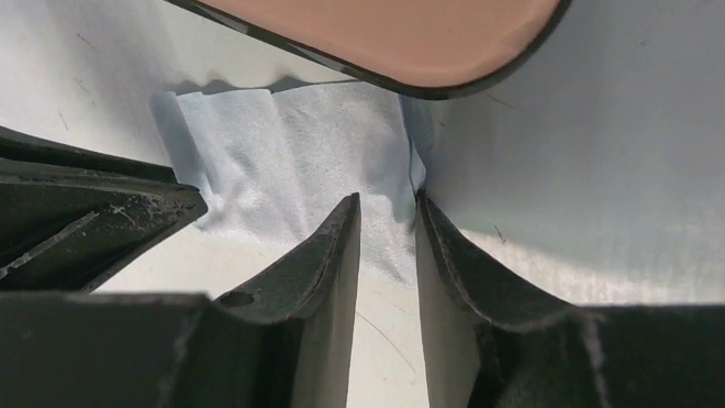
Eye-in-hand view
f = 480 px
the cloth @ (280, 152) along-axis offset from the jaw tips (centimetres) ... 3.0
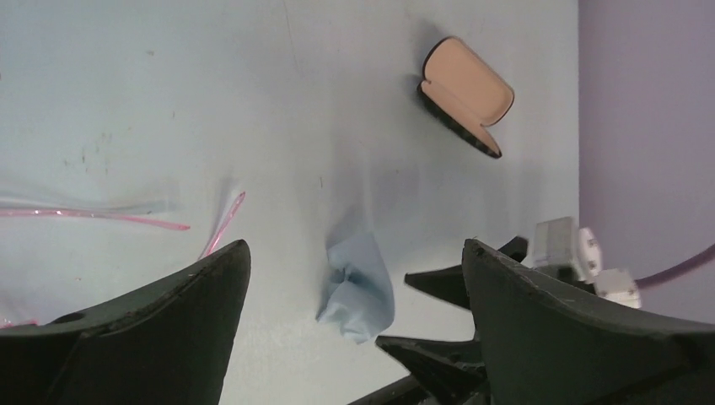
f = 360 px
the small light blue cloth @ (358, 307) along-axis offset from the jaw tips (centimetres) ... 7.5
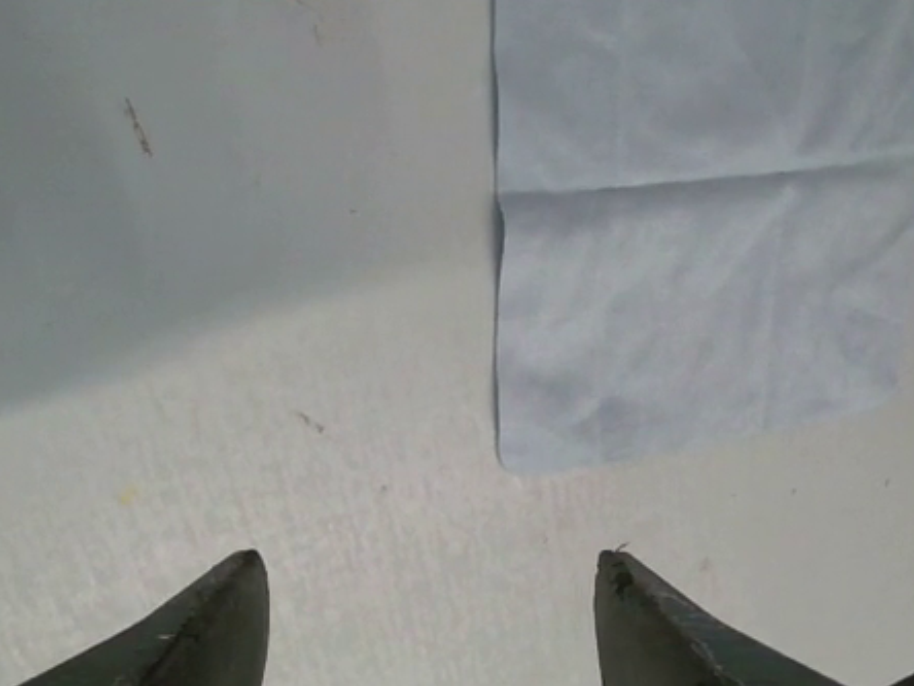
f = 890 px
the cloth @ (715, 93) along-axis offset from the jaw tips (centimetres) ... 12.8
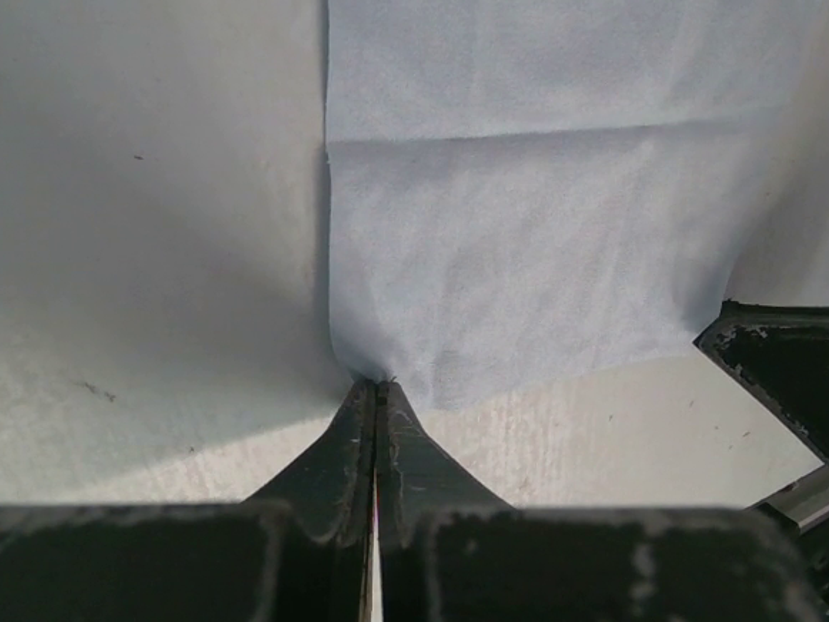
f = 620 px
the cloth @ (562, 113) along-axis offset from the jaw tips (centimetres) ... 4.6
